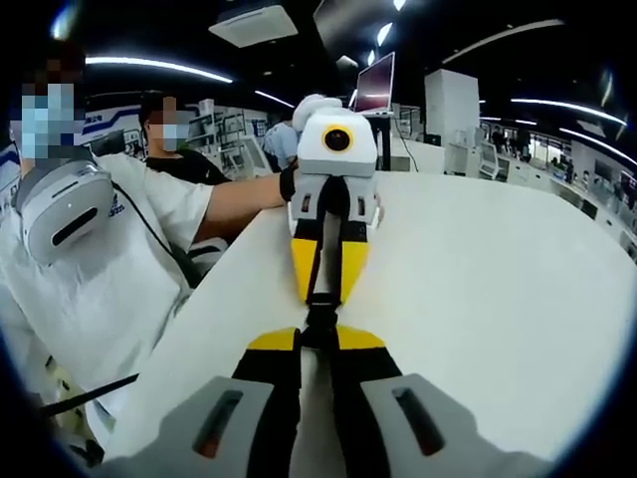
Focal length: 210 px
The distance from the camera to the buckle at pixel (320, 318) is one hundred thirty-five millimetres.
From the viewpoint of this photo, the monitor at pixel (370, 84) is six hundred sixty-three millimetres away.
Taking depth into account, the buckle at pixel (320, 318) and point (310, 238) are sixty-seven millimetres apart.
